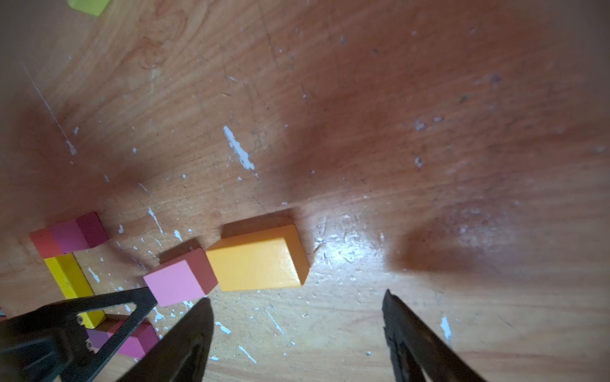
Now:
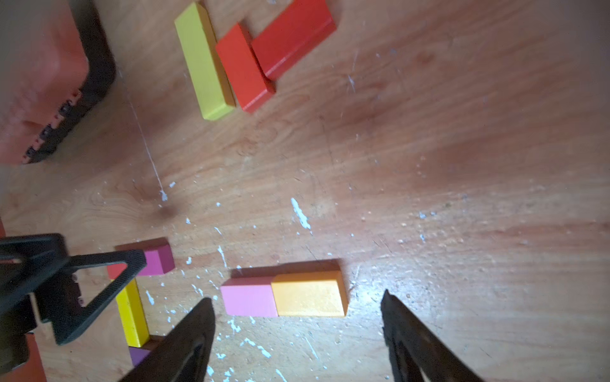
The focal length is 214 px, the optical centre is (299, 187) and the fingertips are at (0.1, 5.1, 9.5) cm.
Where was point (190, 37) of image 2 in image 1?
out of view
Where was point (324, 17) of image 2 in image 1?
out of view
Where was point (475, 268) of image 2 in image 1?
[504, 202]
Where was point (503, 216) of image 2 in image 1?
[564, 107]
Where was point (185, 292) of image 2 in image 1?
[126, 266]
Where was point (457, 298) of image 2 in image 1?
[471, 249]
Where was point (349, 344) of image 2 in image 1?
[320, 317]
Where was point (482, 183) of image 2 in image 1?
[529, 49]
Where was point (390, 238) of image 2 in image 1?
[368, 170]
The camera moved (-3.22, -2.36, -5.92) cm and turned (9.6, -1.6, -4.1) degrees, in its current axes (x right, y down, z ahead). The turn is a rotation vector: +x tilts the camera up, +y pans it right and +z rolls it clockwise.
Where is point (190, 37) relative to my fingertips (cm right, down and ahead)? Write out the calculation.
Same point in image 1: out of view, so can't triangulate
Depth by eye ≈ 19.8 cm
Right of the camera ≈ -10.1 cm
Down from the camera ≈ -12.9 cm
Offset = (right, down, depth) - fingertips = (-10.1, -12.9, 19.8) - (0.1, 5.1, 9.5) = (-10.2, -18.0, 10.3) cm
Between the fingers? no
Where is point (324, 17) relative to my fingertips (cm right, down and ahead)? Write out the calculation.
Same point in image 1: out of view, so can't triangulate
Depth by eye ≈ 14.6 cm
Right of the camera ≈ 1.7 cm
Down from the camera ≈ -10.8 cm
Offset = (right, down, depth) - fingertips = (1.7, -10.8, 14.6) - (0.1, 5.1, 9.5) = (1.6, -15.9, 5.1) cm
Between the fingers? no
